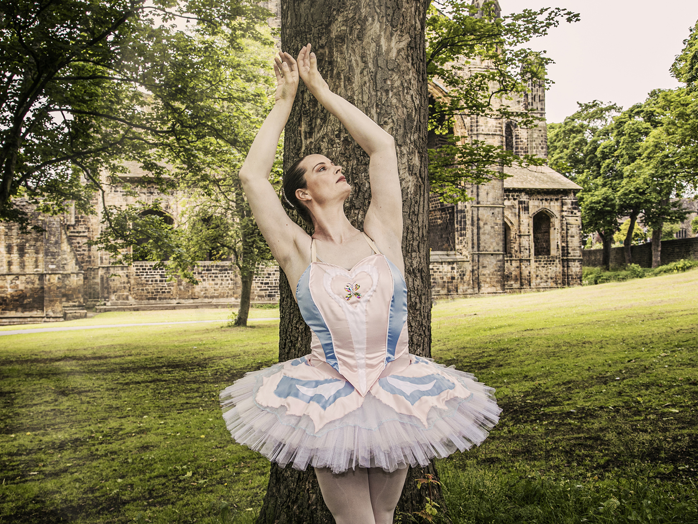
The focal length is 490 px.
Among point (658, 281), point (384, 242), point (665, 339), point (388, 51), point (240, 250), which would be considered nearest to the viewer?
point (384, 242)

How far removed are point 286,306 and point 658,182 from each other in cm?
3990

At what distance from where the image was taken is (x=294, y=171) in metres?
2.44

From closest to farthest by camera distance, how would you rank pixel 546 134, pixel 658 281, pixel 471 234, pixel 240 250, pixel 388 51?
pixel 388 51 → pixel 240 250 → pixel 658 281 → pixel 471 234 → pixel 546 134

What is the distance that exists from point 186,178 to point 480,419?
1570 centimetres

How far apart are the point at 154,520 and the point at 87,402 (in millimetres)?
5630

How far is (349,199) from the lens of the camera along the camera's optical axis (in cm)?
306

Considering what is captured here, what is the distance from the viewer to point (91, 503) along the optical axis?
14.7ft

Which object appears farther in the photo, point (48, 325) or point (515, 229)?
point (515, 229)

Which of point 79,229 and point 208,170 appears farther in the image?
point 79,229

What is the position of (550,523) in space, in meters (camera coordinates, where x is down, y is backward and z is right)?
(1.71, -3.24, 1.32)

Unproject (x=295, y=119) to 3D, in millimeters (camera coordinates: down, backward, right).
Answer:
(-925, -3184, -349)

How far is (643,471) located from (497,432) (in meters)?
1.81

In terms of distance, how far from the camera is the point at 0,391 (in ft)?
31.7

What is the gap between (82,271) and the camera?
93.5 ft

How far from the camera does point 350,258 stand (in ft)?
7.62

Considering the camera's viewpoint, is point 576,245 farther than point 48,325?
Yes

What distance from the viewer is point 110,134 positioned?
13.3 meters

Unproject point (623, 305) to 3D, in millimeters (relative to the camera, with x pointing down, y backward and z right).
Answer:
(1483, -16889, 9305)

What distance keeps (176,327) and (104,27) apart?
13.3 meters

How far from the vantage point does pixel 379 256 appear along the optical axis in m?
2.30

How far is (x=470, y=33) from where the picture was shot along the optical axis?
33.2 ft

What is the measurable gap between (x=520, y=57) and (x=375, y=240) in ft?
33.3
